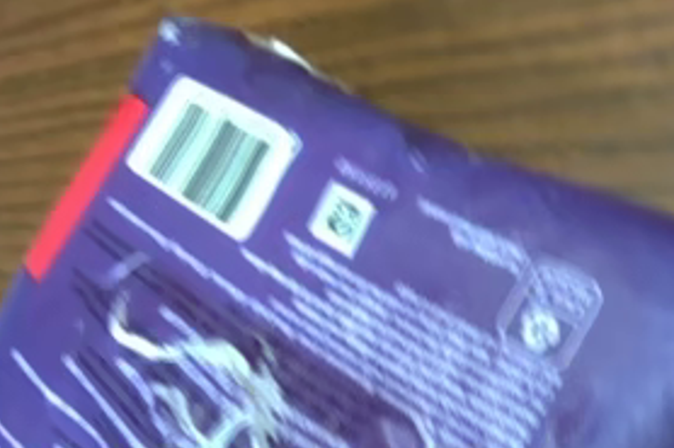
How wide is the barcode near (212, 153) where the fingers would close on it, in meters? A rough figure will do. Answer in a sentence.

The estimated width of the barcode near (212, 153) is 0.02 m.

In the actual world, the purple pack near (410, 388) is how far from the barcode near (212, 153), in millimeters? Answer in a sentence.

As the crow flies, the purple pack near (410, 388) to the barcode near (212, 153) is 55 mm.

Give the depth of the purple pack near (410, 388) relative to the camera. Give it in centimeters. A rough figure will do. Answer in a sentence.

The camera sees the purple pack near (410, 388) at a depth of 10 cm.

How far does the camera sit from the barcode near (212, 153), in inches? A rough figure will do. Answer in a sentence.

The estimated depth of the barcode near (212, 153) from the camera is 5 in.

